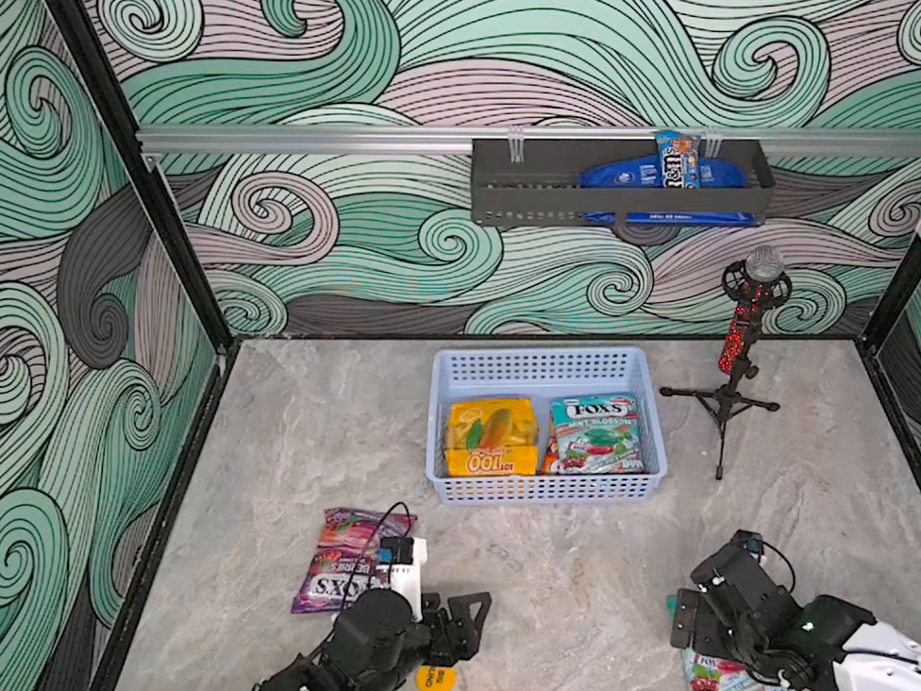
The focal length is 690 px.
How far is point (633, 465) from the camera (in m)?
1.01
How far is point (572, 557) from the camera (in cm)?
96.7
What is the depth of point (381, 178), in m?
1.05
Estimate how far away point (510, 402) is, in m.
1.09
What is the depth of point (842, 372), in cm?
119.3
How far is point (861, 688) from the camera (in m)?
0.56
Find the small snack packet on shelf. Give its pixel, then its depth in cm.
(679, 150), 92.9 cm
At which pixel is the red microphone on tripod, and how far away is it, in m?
(761, 278), 0.961 m
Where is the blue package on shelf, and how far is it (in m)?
(618, 173), 0.950 m
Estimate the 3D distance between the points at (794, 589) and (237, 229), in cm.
96.1
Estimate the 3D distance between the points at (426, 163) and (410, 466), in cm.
45.9
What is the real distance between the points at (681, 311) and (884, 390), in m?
0.39
